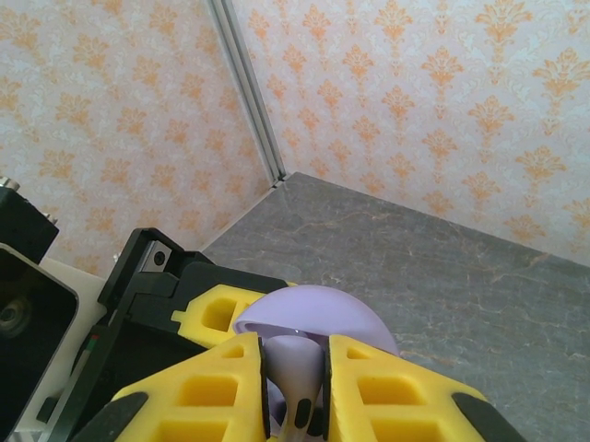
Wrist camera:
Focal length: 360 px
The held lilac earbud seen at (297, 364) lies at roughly 8.8 centimeters from the camera.
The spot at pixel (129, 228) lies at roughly 71.7 centimeters from the camera.
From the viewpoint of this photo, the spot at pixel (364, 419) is 5.6 centimeters away.
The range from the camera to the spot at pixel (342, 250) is 67.8 centimeters.
